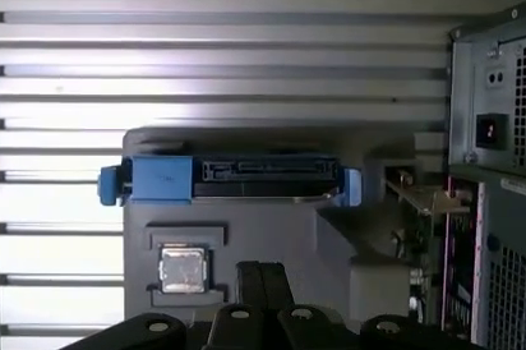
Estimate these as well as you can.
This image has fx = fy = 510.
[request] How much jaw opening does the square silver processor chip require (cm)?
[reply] Around 3.4 cm.
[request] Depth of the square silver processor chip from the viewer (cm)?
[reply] Around 36.4 cm.
